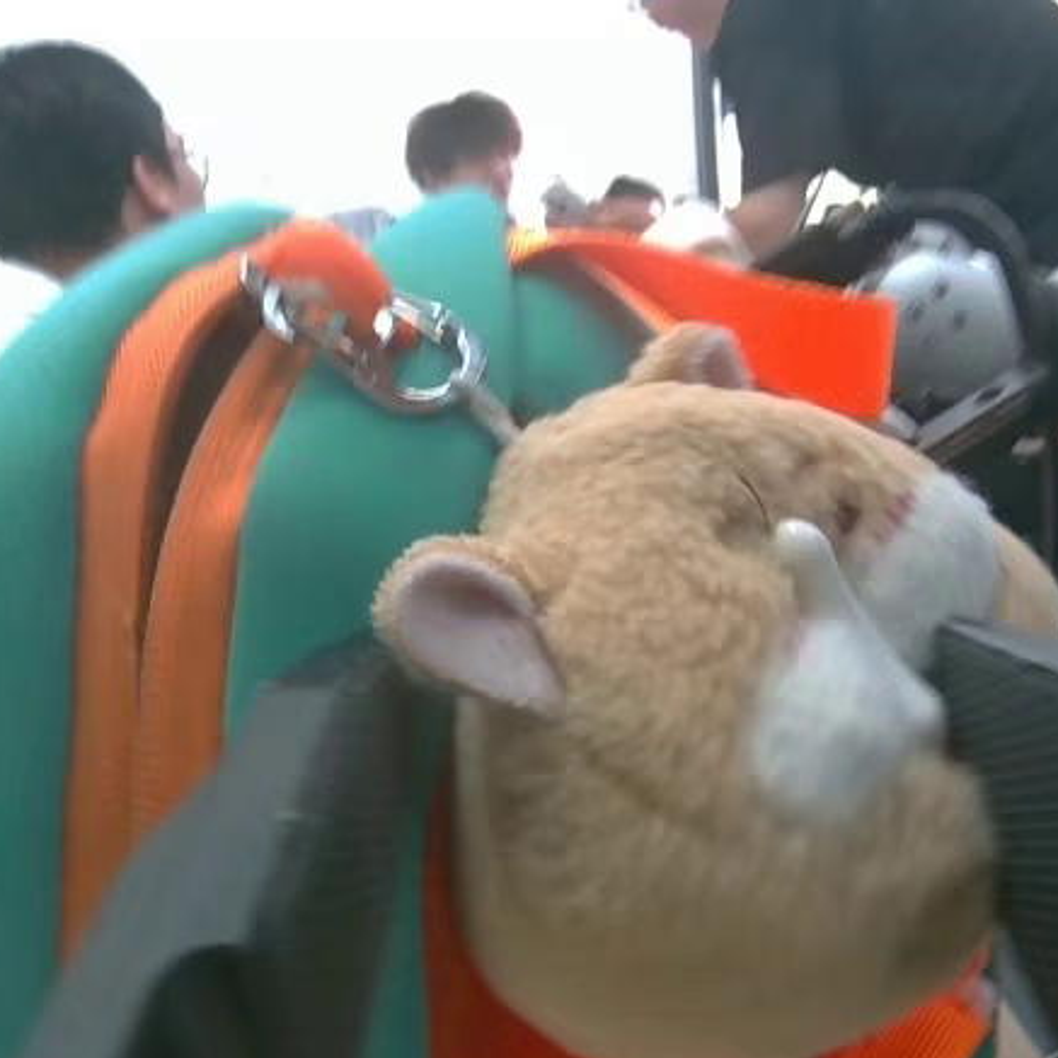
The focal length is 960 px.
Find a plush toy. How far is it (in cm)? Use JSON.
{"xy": [725, 836], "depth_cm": 8.0}
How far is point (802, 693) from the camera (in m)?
0.086
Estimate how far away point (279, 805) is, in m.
0.067
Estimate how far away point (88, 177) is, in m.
0.874
